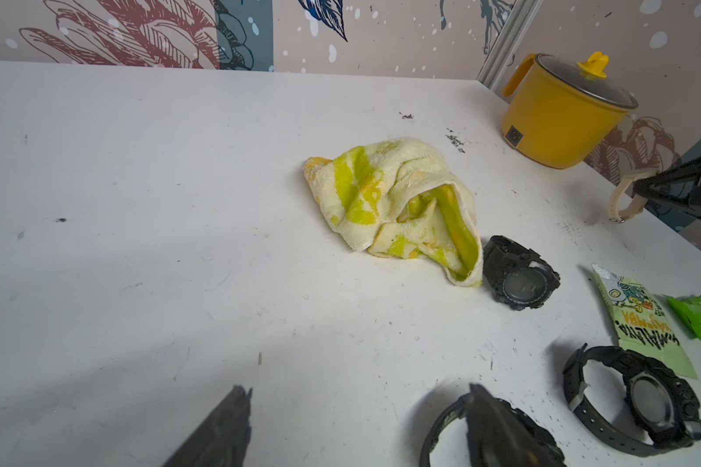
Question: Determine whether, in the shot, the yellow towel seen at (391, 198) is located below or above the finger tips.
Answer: above

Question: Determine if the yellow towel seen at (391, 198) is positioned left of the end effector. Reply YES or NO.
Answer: NO

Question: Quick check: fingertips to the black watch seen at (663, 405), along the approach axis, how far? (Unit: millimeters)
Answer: 82 millimeters

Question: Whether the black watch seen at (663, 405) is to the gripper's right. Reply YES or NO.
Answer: YES

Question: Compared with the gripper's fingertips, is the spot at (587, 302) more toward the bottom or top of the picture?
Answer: top

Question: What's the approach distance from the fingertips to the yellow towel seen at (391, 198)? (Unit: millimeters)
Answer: 214 millimeters

